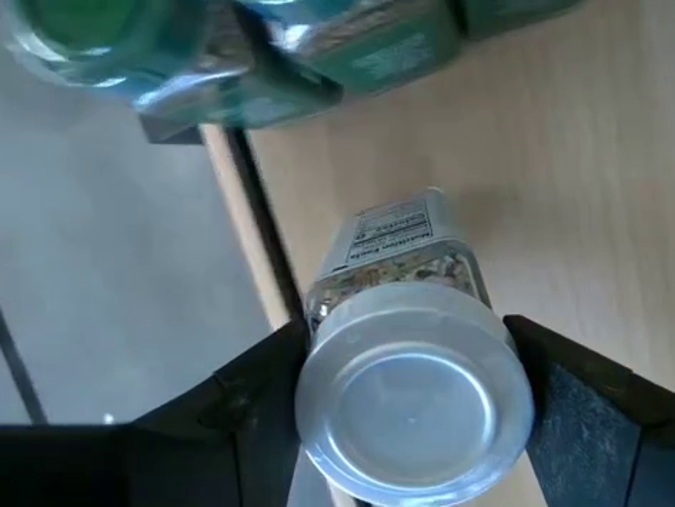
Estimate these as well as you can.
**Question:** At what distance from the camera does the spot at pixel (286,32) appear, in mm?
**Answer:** 114 millimeters

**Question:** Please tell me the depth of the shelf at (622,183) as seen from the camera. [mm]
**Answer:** 156 millimeters

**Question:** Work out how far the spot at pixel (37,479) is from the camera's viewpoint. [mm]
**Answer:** 37 millimeters

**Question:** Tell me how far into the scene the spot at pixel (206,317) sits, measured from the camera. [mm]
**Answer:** 1256 millimeters

